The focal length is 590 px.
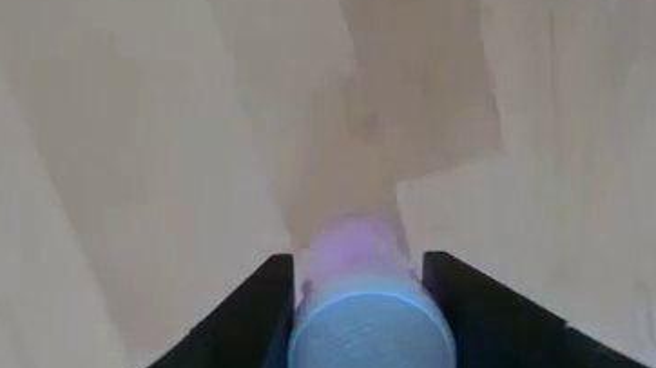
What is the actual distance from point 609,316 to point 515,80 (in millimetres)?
112

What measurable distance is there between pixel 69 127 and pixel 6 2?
0.054 m

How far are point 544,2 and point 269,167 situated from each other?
0.123m

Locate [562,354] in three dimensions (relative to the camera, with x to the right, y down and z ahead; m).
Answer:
(0.027, 0.019, 0.067)

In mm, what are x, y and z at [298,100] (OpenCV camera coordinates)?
(-12, -33, 232)

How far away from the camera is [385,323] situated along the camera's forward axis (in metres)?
0.083

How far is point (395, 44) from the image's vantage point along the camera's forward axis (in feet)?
0.733

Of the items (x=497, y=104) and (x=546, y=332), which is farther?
(x=497, y=104)

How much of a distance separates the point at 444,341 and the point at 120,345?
22.6 cm

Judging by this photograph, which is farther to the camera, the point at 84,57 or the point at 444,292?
the point at 84,57

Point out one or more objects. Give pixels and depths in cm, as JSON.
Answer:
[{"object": "pink-topped bottle", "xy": [368, 359], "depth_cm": 8.4}]

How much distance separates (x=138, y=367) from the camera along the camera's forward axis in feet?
0.901

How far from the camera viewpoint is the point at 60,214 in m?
0.252

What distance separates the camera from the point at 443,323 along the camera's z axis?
8.5cm

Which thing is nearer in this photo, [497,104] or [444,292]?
[444,292]

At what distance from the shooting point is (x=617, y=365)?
0.065 m

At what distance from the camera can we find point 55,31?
8.98 inches

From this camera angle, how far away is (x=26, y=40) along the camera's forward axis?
0.753 ft
